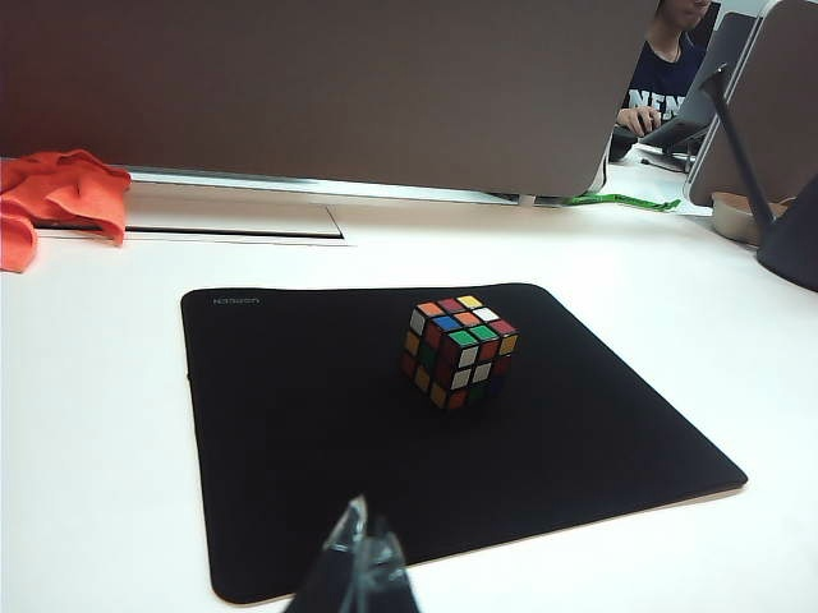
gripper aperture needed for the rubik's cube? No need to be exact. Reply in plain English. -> I'd estimate 78 millimetres.
